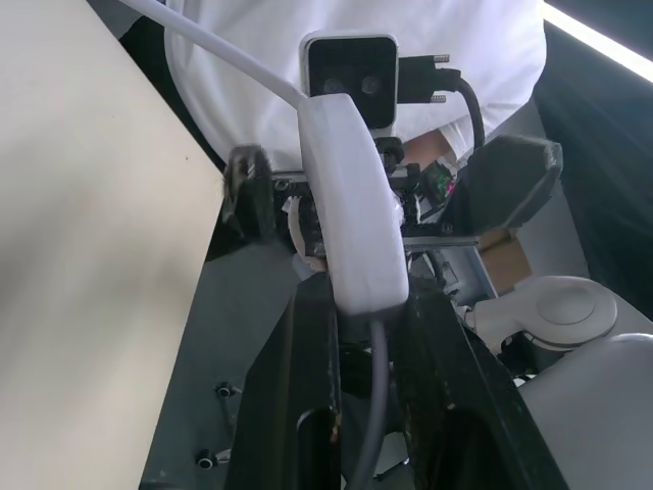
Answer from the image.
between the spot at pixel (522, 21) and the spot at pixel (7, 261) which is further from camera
spot at pixel (522, 21)
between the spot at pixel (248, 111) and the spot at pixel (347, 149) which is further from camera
spot at pixel (248, 111)
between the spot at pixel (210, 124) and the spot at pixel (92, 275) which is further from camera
spot at pixel (210, 124)
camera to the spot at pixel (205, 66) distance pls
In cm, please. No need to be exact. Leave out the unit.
57
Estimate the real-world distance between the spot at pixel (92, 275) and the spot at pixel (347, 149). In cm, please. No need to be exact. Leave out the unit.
31
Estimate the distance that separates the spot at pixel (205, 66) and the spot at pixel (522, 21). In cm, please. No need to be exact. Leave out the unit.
49
